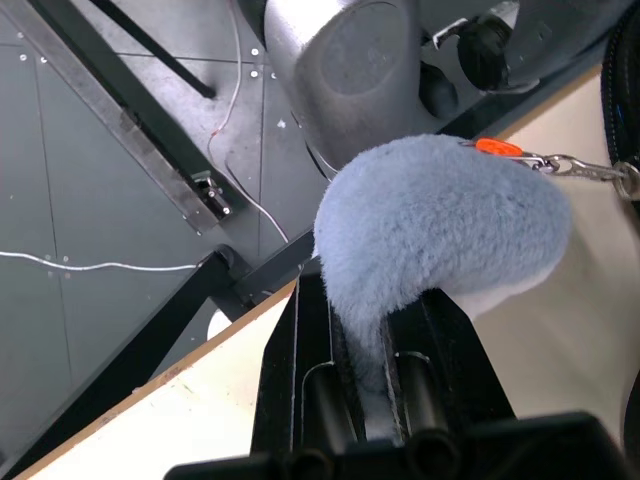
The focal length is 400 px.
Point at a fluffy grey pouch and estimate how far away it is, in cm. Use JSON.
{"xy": [440, 214], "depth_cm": 7.2}
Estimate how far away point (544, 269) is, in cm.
8.6
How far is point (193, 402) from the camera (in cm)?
15.9
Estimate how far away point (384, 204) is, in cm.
7.4
